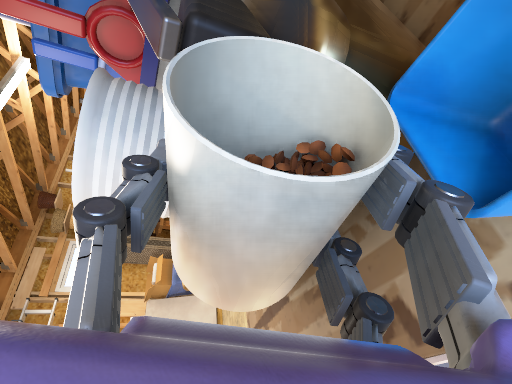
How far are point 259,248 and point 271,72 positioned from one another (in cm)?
8.1

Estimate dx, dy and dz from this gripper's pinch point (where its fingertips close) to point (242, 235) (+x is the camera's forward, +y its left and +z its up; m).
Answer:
(-0.052, 0.004, -0.017)

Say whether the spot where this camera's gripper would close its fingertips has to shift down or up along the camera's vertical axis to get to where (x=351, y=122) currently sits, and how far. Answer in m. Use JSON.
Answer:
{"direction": "up", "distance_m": 0.027}

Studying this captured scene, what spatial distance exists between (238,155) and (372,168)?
0.332 ft

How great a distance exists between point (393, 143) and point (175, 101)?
0.076 meters

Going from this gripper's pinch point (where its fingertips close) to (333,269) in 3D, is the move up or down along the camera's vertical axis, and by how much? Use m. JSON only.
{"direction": "down", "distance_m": 0.039}

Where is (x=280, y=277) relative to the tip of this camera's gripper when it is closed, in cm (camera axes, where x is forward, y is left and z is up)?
(-2.5, -1.1, -3.9)

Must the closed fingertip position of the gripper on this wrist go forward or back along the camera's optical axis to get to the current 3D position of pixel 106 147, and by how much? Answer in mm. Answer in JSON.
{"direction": "forward", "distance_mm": 90}

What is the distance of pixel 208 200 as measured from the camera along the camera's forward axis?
0.291ft

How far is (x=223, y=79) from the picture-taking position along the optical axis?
0.128m

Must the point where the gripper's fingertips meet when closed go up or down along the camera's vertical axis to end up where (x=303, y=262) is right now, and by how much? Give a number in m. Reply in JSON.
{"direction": "down", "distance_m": 0.032}

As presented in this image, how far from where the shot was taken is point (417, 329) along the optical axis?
0.626 ft

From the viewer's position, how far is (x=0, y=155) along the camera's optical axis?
3.009 m

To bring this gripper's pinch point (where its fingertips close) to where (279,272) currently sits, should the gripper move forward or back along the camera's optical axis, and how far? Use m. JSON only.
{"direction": "back", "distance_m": 0.030}

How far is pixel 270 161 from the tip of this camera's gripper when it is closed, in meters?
0.022

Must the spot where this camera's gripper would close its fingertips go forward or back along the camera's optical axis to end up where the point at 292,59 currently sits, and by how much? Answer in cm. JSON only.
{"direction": "back", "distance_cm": 2.0}

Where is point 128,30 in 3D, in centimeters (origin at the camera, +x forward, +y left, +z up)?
(38.0, 16.7, 21.2)

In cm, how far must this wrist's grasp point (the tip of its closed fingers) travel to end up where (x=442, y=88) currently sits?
10.8

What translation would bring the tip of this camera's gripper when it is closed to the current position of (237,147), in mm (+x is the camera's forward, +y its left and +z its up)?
(18, 10, 22)

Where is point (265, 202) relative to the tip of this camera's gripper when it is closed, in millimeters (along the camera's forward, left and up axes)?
(-67, -3, -6)
